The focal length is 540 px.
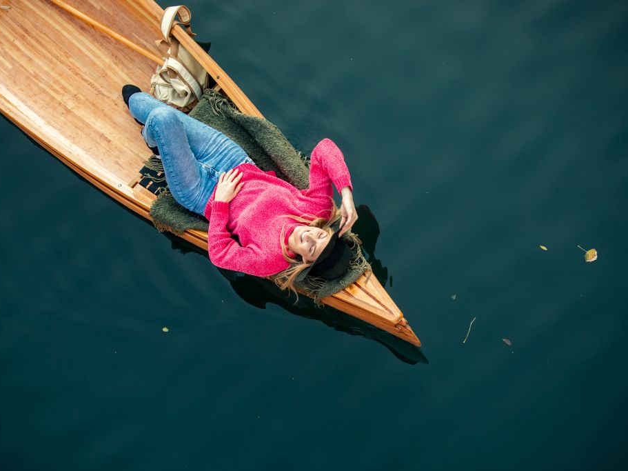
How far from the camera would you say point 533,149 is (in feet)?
15.1

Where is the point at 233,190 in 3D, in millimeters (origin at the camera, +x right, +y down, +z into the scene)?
(-510, -283, 3427)

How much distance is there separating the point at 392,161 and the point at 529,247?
1.29 metres

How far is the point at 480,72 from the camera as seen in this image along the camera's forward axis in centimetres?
472

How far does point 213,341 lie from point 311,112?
6.62ft

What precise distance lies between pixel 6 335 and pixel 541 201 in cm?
438

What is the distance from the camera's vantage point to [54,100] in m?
4.11

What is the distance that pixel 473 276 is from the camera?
4357 millimetres

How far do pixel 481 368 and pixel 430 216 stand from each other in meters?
1.25

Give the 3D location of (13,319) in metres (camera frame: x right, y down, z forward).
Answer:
(-2.33, 0.65, 4.17)

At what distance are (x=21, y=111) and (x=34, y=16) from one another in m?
0.89

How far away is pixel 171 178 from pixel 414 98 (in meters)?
2.26

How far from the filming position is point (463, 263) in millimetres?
4378

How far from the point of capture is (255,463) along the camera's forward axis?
13.3 ft

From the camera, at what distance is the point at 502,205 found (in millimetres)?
4481

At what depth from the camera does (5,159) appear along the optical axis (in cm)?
437

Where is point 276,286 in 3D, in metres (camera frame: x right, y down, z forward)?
(-0.29, 0.39, 4.19)

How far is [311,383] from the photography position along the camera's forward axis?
418 cm
